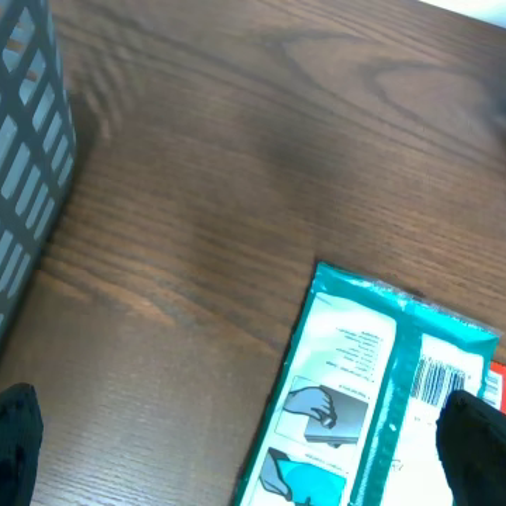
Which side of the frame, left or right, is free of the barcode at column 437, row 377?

Left.

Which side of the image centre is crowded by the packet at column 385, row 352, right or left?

Right.

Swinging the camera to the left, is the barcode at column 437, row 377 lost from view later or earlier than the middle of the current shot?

Earlier.

